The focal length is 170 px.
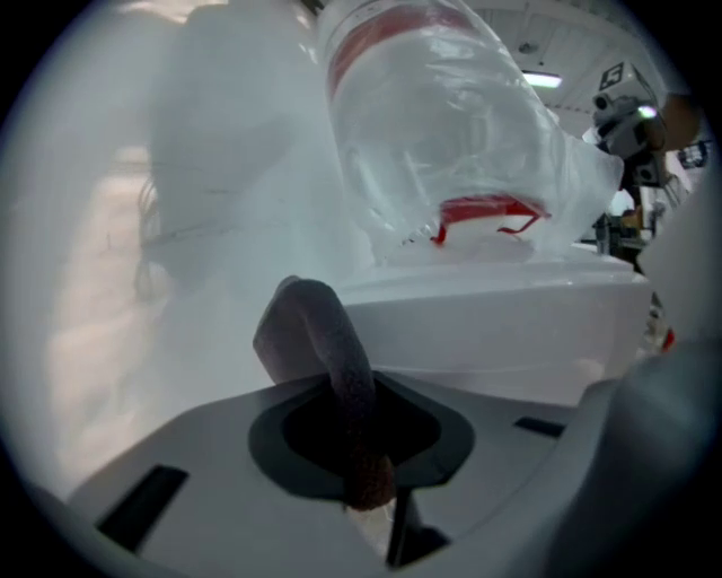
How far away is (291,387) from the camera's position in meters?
0.076

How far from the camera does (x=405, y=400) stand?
0.231 ft

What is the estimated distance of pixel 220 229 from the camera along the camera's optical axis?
0.194 m

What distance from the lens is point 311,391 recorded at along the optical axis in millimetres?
75

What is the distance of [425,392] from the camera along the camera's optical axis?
0.242 ft

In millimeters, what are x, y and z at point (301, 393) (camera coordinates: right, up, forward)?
(-28, -50, 71)

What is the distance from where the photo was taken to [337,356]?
8.7cm

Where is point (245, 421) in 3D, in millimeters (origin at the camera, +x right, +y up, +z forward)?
(-42, -48, 45)

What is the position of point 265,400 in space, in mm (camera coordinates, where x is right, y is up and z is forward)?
(-42, -49, 61)

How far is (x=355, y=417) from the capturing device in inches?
3.14

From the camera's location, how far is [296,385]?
79 mm

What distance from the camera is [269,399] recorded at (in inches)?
2.47
